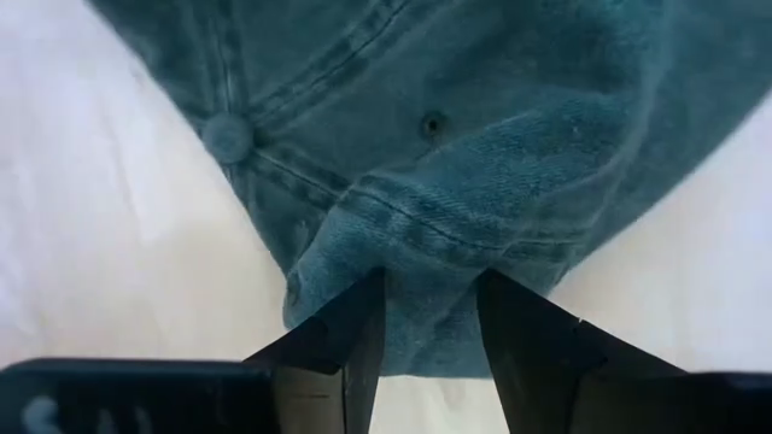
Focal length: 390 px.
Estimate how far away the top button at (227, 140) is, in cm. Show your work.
True size ≈ 1.7 cm
Edges: (227, 113), (227, 163)
Size in pixels = 163 - 113 = 50 px
Depth = focal length * true size / size in pixels = 390 * 1.7 / 50 = 13.3 cm
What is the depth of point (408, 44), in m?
0.130
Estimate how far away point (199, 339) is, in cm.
15.1
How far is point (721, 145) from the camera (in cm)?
13.7
